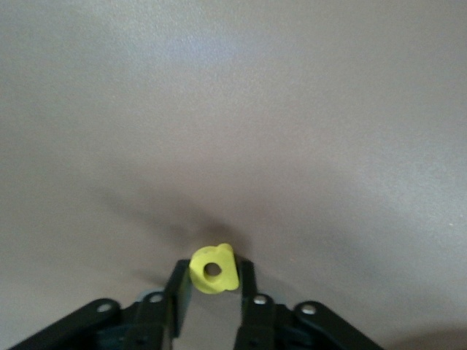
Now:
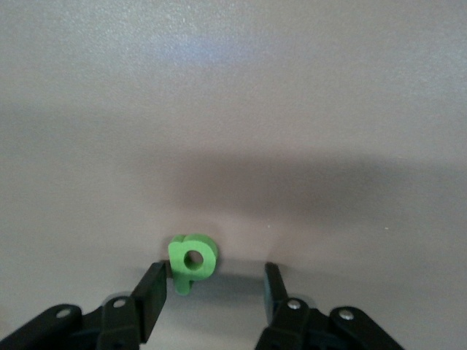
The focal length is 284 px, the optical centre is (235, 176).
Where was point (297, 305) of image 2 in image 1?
on the gripper
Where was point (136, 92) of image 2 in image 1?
[44, 267]
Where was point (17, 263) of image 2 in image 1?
out of view
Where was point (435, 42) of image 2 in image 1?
hidden
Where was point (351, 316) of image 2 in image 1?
on the gripper
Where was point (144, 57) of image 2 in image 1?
[61, 246]
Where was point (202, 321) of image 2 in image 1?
out of view
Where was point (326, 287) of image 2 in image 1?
out of view
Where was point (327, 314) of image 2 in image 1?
on the gripper
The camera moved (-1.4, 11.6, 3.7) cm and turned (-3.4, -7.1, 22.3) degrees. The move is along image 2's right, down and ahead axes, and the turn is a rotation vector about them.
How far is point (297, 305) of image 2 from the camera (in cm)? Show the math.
Same point in image 1: it moves with the camera, so can't triangulate
Depth by eye ≈ 11.2 cm
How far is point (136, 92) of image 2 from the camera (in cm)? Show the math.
Same point in image 1: (44, 267)
Lens distortion: small
Corrected for the turn = (44, 267) rotated by (3.4, 7.1, -22.3) degrees = (134, 298)
Parallax in y = 298 - 92 = 206 px
Pixels from centre = 298 - 176 = 122 px
Depth = (focal length × move down - pixels from centre × move ahead) / parallax = (284 × 11.6 - 122 × 3.7) / 206 = (3294.4 - 451.4) / 206 = 2843 / 206 = 13.8 cm
